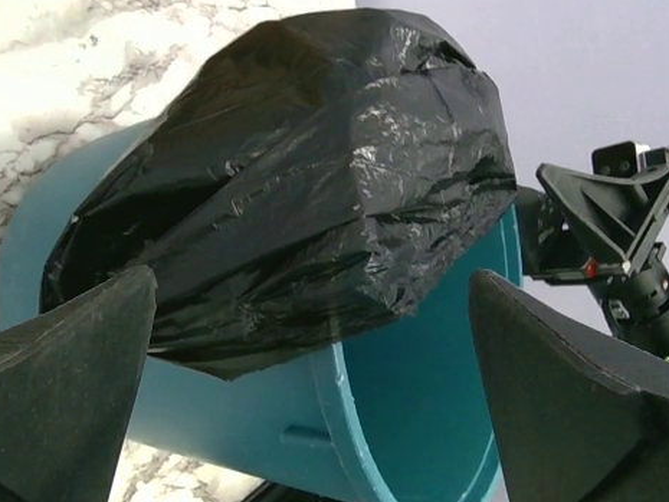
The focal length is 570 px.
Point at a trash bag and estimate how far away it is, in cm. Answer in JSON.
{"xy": [328, 163], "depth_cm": 18.7}
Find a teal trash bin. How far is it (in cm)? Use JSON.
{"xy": [374, 422], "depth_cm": 35.4}
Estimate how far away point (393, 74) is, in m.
0.220
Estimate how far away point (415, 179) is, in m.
0.217
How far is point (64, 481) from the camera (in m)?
0.099
